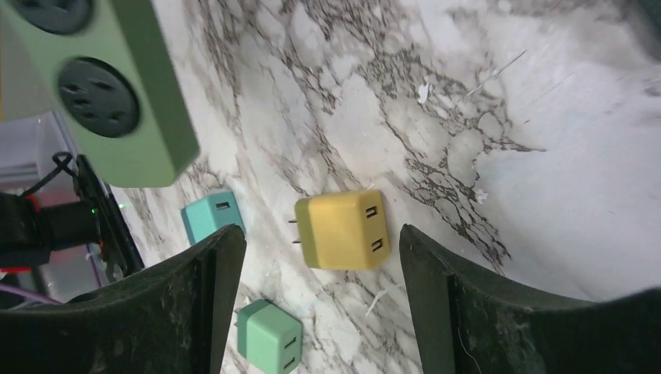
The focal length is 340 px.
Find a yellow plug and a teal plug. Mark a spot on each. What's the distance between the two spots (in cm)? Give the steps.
Yellow plug: pixel (341, 218), depth ≈ 17.4 cm
Teal plug: pixel (210, 213), depth ≈ 25.6 cm
Offset in the image plane ≈ 9.7 cm
Depth offset = 25.6 − 17.4 = 8.2 cm
Total distance = √(offset in the image plane² + depth offset²) = √(9.7² + 8.2²) = 12.7 cm
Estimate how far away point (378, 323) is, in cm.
20.4
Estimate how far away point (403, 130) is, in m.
0.173
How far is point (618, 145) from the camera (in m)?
0.121
